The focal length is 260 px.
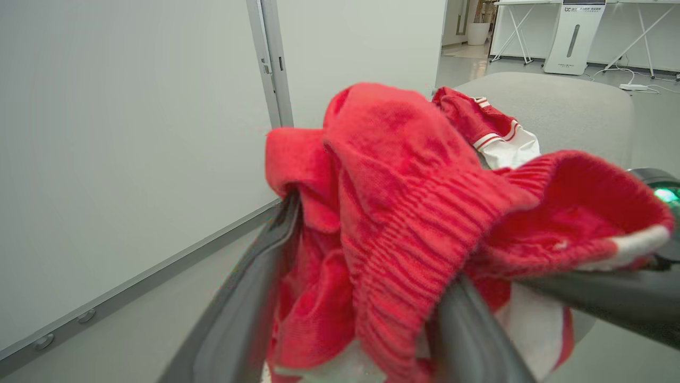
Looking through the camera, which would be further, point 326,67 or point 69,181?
point 326,67

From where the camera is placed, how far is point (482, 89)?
0.776 metres

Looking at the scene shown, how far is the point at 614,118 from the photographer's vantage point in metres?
0.596

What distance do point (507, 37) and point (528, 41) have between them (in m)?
0.261

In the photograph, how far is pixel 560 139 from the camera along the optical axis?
48.2cm

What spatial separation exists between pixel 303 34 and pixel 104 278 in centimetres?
77.9

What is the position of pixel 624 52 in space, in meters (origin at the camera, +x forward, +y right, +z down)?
(2.564, 3.023, -1.392)

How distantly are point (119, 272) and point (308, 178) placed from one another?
732 mm

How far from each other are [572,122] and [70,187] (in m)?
1.042

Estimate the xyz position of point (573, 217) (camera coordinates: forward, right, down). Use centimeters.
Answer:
(10.4, 9.6, 1.4)

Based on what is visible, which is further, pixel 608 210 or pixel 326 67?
pixel 326 67

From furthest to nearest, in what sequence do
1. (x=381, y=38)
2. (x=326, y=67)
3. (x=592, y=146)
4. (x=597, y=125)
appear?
(x=381, y=38), (x=326, y=67), (x=597, y=125), (x=592, y=146)

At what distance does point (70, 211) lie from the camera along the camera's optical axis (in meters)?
0.483

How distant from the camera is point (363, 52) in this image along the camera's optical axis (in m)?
0.906

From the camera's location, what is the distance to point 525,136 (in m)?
0.414

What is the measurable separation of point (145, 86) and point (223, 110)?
166mm

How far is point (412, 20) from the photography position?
1.041m

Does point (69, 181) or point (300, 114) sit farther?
point (300, 114)

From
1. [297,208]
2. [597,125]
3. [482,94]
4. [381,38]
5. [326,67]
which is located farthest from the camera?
[381,38]

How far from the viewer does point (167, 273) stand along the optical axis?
2.319 feet

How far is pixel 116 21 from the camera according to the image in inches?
17.47

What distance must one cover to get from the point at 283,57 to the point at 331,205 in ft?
2.359

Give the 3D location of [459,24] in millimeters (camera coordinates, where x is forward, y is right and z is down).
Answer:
(4199, 1958, -2623)
